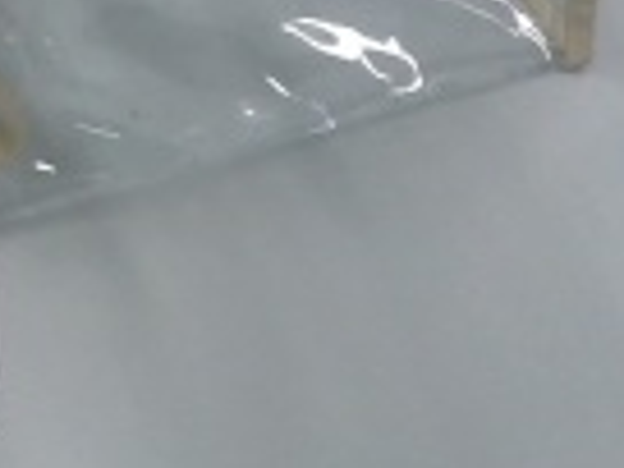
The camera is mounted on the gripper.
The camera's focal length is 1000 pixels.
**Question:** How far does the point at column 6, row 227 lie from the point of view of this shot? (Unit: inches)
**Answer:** Estimated at 11.5 inches.

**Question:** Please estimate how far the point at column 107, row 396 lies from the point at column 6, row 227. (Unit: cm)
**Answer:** About 6.0 centimeters, straight-line.

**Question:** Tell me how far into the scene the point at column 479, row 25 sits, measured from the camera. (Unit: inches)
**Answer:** The point at column 479, row 25 sits about 13.9 inches away.

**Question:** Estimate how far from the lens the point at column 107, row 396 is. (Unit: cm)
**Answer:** I'd say 27.4 centimeters.

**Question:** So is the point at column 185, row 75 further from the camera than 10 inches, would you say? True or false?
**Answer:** True.

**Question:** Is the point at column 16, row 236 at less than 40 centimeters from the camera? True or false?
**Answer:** True.

